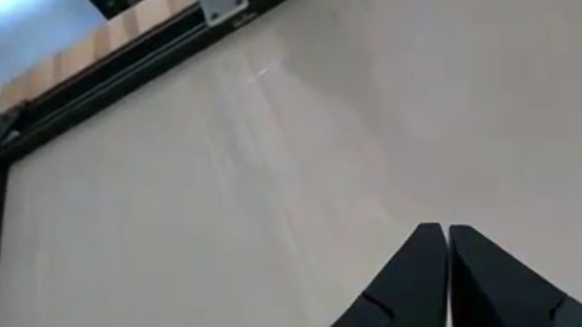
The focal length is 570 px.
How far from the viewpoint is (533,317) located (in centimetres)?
6.5

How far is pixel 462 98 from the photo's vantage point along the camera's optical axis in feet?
1.487

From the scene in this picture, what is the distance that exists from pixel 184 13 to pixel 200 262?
36.1cm

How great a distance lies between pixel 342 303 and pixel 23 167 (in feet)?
1.524

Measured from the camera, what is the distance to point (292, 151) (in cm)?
51.3

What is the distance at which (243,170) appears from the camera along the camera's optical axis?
527 millimetres

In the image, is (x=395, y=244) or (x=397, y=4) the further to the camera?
(x=397, y=4)

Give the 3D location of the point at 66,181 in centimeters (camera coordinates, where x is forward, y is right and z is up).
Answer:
(64.9, -23.0, -1.8)

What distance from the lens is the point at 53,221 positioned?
0.614 meters

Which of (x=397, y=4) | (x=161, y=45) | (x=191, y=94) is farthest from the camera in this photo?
(x=161, y=45)

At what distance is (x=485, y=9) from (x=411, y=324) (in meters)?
0.494

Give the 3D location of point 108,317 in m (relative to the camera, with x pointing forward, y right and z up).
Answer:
(0.497, -0.144, -0.124)

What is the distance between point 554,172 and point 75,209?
459mm

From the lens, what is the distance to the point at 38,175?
680mm

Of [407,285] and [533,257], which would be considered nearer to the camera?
[407,285]

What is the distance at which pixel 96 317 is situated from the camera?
0.504m

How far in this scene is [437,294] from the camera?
0.074 meters

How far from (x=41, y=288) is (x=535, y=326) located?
56.3cm

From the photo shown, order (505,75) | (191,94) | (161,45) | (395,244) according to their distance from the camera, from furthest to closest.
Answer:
(161,45) > (191,94) > (505,75) > (395,244)

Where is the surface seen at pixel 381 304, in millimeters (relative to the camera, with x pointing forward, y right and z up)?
(72, 12, -18)

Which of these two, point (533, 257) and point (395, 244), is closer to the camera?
point (533, 257)

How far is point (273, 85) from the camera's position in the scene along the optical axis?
582mm
